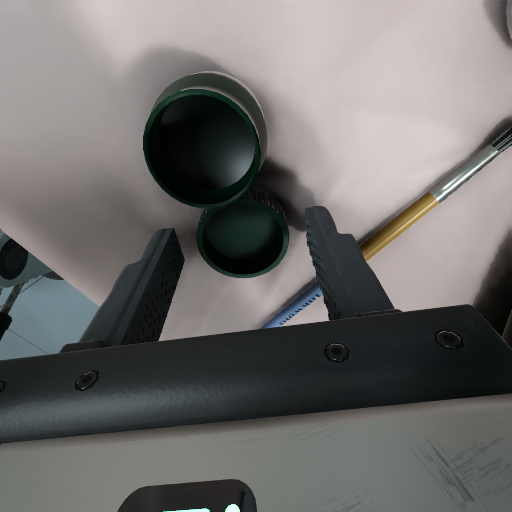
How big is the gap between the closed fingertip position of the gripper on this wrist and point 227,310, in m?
0.063

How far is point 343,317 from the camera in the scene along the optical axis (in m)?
0.084

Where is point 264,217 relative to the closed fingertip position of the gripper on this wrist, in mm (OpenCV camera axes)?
(11, -9, 4)

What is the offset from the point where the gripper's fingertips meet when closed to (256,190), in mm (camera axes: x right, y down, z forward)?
(7, -21, -6)

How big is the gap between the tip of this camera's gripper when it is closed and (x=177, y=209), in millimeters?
36

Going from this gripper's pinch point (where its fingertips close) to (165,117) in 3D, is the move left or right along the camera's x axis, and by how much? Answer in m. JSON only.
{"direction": "left", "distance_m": 0.026}

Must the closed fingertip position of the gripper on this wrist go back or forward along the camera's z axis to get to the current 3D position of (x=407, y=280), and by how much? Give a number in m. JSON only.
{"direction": "forward", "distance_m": 0.032}

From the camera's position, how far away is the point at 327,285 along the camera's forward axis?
100 millimetres

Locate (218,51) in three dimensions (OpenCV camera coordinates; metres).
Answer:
(-0.015, -0.080, 0.120)

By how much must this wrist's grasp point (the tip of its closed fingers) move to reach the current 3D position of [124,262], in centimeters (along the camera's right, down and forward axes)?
(-6.7, 1.4, 2.1)

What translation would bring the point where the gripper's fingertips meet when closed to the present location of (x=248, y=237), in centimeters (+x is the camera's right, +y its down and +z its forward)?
(0.3, 0.0, 1.1)

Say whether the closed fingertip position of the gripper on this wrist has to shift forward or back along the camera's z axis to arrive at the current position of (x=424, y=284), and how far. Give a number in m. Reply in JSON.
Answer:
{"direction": "forward", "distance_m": 0.033}

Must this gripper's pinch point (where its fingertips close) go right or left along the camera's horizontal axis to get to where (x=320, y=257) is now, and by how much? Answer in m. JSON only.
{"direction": "right", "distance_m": 0.031}

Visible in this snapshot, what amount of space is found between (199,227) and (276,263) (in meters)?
0.042

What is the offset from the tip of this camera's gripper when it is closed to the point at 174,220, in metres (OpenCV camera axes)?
(-0.035, -0.008, 0.007)

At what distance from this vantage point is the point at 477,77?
0.126 m

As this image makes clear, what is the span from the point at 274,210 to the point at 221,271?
0.043 m

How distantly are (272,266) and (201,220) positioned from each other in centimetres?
4.3

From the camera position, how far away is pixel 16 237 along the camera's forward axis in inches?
6.44

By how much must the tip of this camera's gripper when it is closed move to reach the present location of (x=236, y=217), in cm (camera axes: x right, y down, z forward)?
(-0.3, -0.9, 0.4)
